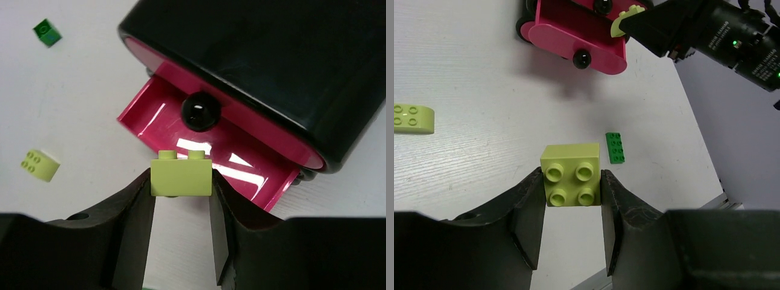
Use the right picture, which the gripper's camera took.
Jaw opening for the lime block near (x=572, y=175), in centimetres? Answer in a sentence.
The true width of the lime block near (x=572, y=175) is 3.0 centimetres.
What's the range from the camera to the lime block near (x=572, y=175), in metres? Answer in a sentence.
Along the camera's viewing axis, the lime block near (x=572, y=175) is 0.129 metres out.
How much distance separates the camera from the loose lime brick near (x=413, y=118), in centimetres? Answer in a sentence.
The loose lime brick near (x=413, y=118) sits 30.1 centimetres from the camera.
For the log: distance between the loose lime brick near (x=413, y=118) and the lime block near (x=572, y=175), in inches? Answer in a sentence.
The Euclidean distance from the loose lime brick near (x=413, y=118) to the lime block near (x=572, y=175) measures 11.0 inches.
